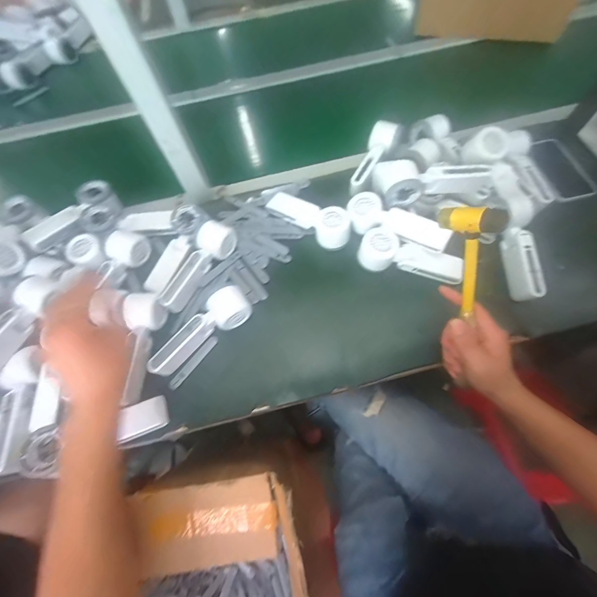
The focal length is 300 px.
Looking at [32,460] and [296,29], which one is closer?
[32,460]

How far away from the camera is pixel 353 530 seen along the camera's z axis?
17.96 inches

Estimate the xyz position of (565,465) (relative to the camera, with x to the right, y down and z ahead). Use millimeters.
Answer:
(324, 203, 362)

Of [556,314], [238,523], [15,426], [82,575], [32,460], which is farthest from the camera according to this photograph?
[238,523]

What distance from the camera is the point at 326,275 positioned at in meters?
0.520

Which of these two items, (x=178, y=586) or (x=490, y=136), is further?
(x=178, y=586)

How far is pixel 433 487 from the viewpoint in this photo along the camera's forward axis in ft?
1.490

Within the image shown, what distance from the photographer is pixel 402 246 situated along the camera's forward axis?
1.570 feet

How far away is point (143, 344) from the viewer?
45.6 cm

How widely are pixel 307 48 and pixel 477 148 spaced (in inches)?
33.58

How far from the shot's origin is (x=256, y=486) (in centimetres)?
56.7

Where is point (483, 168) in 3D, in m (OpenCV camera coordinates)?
(0.293, -0.205, 0.471)

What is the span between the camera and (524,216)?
46.5 centimetres

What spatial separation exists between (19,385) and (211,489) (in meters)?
0.361

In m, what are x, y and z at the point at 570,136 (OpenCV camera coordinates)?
(0.547, -0.326, 0.598)

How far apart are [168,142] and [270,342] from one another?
34.8 centimetres

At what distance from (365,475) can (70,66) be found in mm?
1268

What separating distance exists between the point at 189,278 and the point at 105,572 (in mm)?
353

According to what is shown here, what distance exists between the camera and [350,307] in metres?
0.511

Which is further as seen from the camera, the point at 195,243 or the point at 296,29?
the point at 296,29

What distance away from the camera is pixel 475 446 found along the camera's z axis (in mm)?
481

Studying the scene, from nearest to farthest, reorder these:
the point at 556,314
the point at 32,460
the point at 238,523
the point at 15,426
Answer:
the point at 32,460, the point at 15,426, the point at 556,314, the point at 238,523

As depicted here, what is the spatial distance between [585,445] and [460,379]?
0.147 meters
